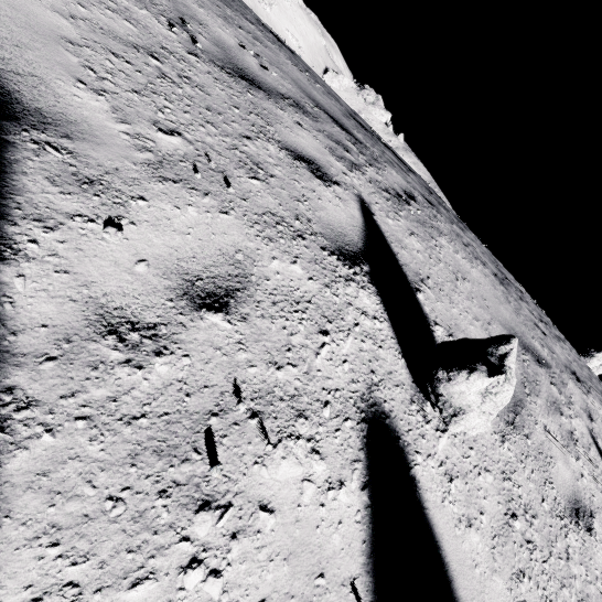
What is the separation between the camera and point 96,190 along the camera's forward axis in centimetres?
157

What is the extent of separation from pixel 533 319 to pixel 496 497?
5.53 m

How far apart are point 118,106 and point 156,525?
201 cm

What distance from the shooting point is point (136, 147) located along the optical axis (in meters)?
1.85

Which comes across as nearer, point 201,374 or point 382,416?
point 201,374

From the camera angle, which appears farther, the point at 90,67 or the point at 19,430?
the point at 90,67

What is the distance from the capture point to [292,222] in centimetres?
245

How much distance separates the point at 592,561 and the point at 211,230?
4.09 meters

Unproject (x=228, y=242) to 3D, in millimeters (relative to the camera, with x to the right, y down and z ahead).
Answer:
(-381, -316, 1898)

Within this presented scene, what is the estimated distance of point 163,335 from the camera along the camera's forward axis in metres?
1.46

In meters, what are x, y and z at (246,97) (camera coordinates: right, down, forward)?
(-0.48, -1.83, 3.17)

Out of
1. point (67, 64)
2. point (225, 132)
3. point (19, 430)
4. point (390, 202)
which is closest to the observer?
point (19, 430)

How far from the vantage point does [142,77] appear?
227 centimetres

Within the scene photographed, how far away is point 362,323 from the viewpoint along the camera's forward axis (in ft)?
7.69

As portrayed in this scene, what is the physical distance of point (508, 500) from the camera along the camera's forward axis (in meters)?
2.52

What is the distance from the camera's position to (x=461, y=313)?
3.67m

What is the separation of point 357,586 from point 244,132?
2.88 meters

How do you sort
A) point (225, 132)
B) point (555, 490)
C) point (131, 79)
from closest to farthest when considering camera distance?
1. point (131, 79)
2. point (225, 132)
3. point (555, 490)

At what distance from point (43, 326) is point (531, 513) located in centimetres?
337

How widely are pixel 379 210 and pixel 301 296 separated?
7.12ft

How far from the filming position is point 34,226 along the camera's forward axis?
135cm

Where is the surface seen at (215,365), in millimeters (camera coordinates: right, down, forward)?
(-363, 276, 1537)
